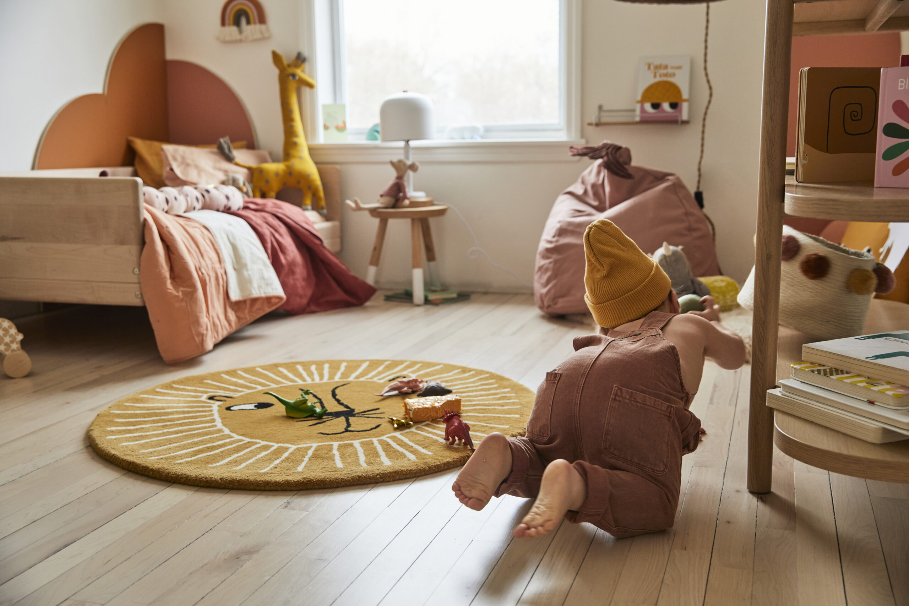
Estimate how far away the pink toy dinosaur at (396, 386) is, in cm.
202.7
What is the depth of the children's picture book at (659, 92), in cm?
332.2
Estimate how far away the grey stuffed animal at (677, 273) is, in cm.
260.4
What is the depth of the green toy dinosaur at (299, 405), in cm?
184.7
